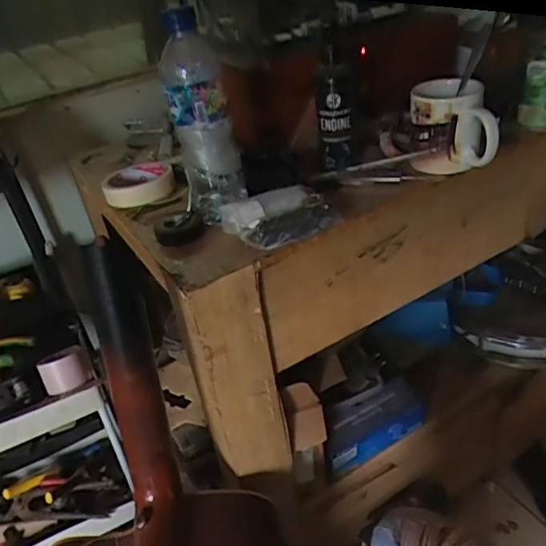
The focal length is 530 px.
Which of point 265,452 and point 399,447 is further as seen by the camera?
point 399,447

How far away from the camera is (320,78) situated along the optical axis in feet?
2.029

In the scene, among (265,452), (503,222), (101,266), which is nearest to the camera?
(101,266)

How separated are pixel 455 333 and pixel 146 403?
0.629m

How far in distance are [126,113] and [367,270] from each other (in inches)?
22.94

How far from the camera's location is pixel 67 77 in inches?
47.34

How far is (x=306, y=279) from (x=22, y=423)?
427 millimetres

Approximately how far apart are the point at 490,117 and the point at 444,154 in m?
0.062

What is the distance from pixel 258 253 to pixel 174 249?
101mm

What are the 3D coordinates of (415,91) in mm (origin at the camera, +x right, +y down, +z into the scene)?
(171, -217, 639)

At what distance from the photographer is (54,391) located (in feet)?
2.402

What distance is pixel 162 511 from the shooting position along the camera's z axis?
586mm

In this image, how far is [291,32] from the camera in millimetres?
681

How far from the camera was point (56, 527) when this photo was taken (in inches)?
33.73

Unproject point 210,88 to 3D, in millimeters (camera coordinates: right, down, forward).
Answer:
(-62, -183, 530)

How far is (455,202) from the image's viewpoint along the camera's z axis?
66.6cm

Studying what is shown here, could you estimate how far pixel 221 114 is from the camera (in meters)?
0.561

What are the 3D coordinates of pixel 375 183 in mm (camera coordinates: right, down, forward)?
(124, -107, 642)

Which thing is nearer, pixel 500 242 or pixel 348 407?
pixel 500 242

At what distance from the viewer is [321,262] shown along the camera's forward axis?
0.597 meters

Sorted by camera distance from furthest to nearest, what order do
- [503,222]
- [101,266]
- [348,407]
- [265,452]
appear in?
[348,407], [503,222], [265,452], [101,266]

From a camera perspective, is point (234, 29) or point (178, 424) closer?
point (234, 29)

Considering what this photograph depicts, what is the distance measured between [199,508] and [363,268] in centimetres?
34.2
